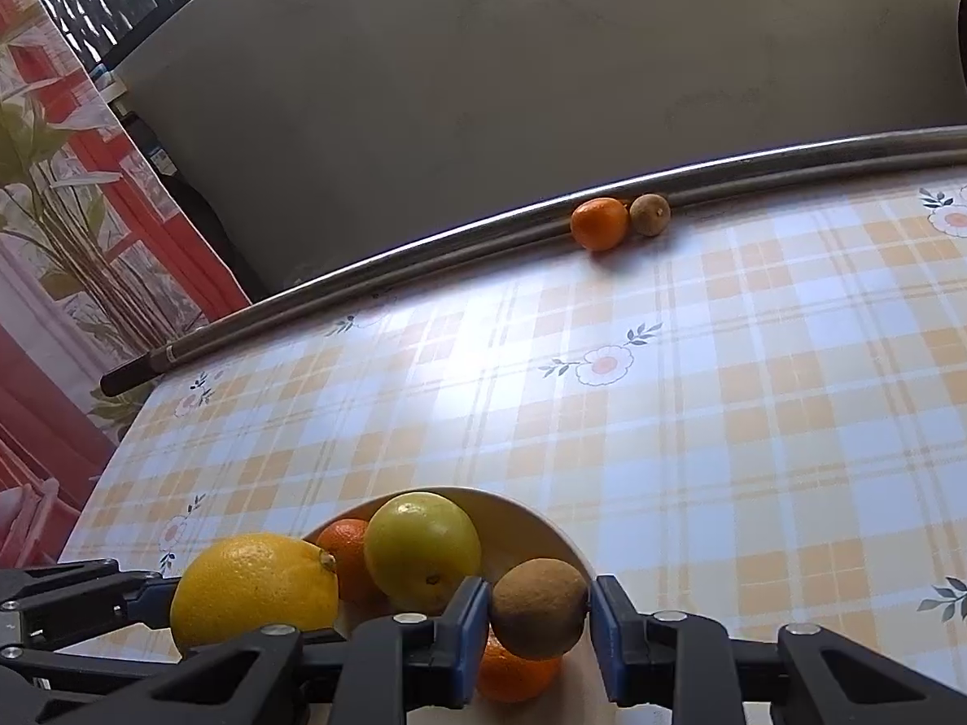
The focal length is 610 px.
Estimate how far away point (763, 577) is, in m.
0.21
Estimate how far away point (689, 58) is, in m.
1.11
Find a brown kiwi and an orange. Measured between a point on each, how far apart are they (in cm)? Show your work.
Brown kiwi: pixel (540, 608), depth ≈ 13.3 cm
Orange: pixel (514, 674), depth ≈ 19.3 cm
Gap in the image plane ≈ 4.1 cm
Depth gap = 19.3 − 13.3 = 6.0 cm
Straight-line distance = √(gap in the image plane² + depth gap²) = √(4.1² + 6.0²) = 7.3 cm
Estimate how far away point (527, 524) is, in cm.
23.6
